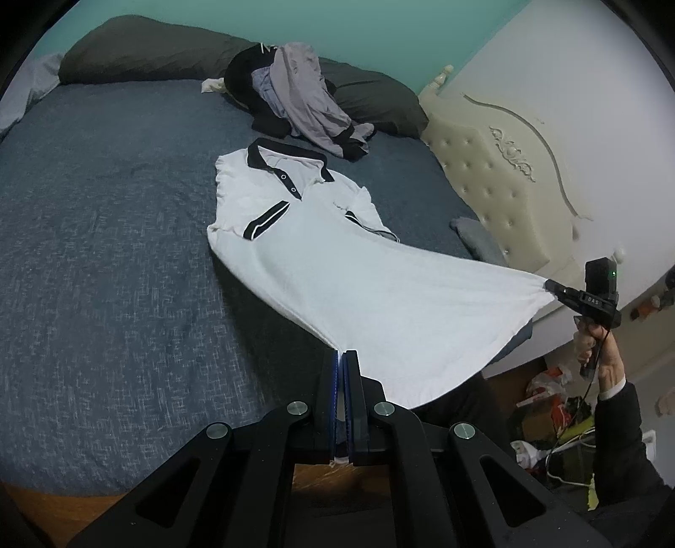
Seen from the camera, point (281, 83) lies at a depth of 65.2cm.
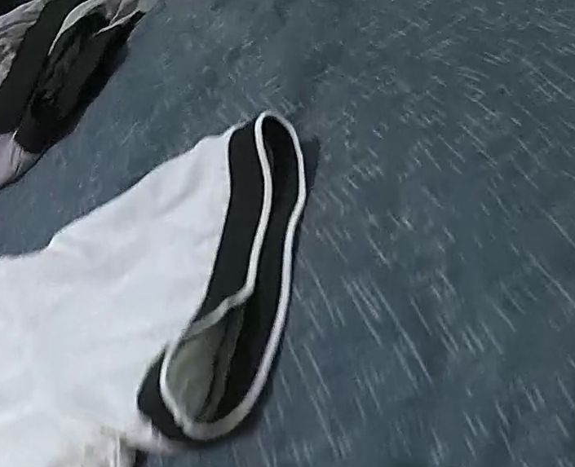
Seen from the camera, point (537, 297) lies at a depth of 14.5cm.
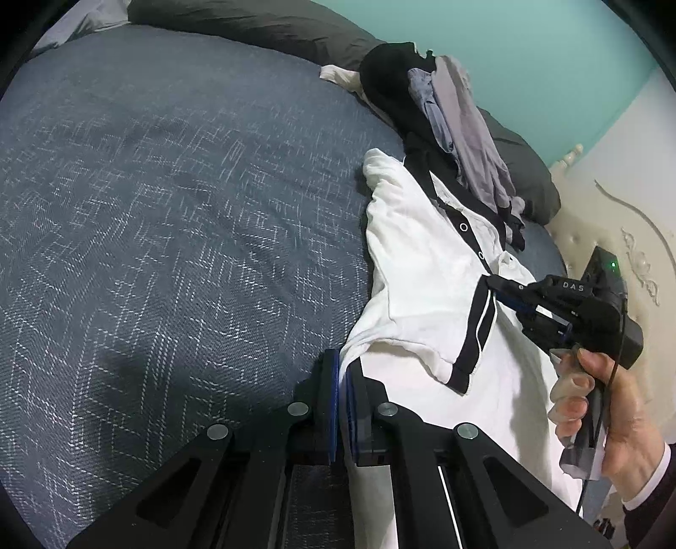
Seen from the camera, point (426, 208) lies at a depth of 21.6cm.
